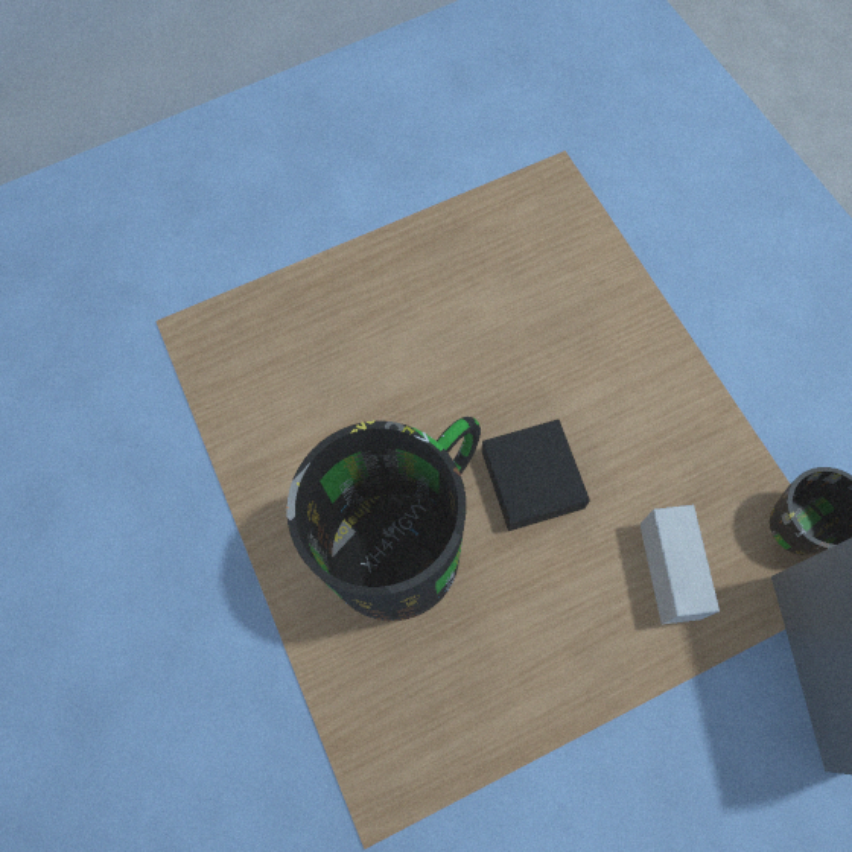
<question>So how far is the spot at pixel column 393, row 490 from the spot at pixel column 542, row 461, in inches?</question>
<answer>4.1</answer>
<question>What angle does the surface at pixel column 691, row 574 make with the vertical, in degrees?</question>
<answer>90</answer>
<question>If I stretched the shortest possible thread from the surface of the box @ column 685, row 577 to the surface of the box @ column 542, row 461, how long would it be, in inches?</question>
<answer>1.5</answer>
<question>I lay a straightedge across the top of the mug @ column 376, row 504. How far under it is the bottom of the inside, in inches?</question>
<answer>4.8</answer>
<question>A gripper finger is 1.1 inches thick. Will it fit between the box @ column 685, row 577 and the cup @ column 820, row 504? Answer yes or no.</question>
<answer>yes</answer>
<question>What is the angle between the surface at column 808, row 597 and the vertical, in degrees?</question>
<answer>0</answer>
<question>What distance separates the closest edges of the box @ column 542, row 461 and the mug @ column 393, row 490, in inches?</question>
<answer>0.7</answer>
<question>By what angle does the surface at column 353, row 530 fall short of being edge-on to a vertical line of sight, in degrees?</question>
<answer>90</answer>
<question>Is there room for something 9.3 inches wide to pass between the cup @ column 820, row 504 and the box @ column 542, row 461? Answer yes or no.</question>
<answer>no</answer>
